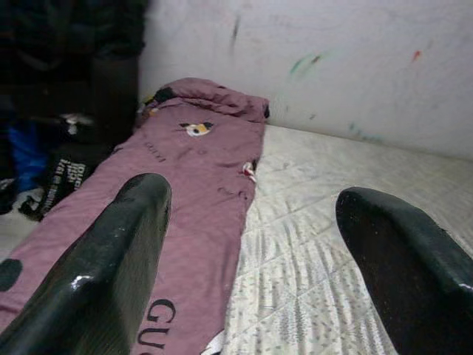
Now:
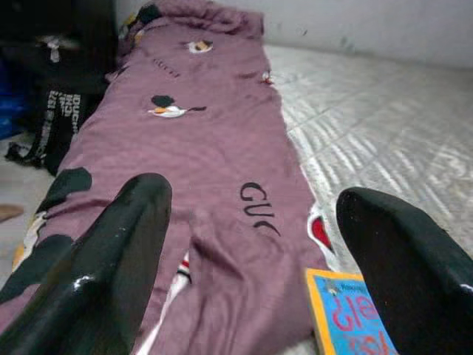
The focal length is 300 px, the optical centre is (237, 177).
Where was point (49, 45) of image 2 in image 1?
[67, 121]
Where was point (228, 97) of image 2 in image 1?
[199, 188]
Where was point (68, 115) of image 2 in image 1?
[72, 181]
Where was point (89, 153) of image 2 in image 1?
[36, 243]
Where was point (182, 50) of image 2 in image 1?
[180, 132]
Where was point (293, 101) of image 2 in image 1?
[270, 195]
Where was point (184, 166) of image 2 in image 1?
hidden
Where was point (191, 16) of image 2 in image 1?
[201, 98]
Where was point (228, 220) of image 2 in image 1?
out of view
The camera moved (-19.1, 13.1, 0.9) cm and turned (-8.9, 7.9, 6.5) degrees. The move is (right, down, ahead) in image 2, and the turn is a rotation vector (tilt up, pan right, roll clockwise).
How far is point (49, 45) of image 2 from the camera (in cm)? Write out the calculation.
Match in image 1: (67, 121)
Lens distortion: small
Corrected for the turn = (67, 121) rotated by (8.9, -7.9, -6.5) degrees = (-10, 88)
Parallax in x = -10 − 49 = -59 px
Pixels from centre = -10 − 237 = -247 px
Depth = (focal length × move right − pixels from centre × move ahead) ÷ parallax = (300 × (-19.1) − (-247) × 0.9) ÷ (-59) = (-5730 − (-222.3)) ÷ (-59) = -5507.7 ÷ (-59) = 93.4 cm
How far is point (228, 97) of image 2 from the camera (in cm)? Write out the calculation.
Match in image 1: (199, 188)
Lens distortion: small
Corrected for the turn = (199, 188) rotated by (8.9, -7.9, -6.5) degrees = (154, 148)
Parallax in x = 154 − 228 = -74 px
Pixels from centre = 154 − 237 = -83 px
Depth = (focal length × move right − pixels from centre × move ahead) ÷ parallax = (300 × (-19.1) − (-83) × 0.9) ÷ (-74) = (-5730 − (-74.7)) ÷ (-74) = -5655.3 ÷ (-74) = 76.4 cm
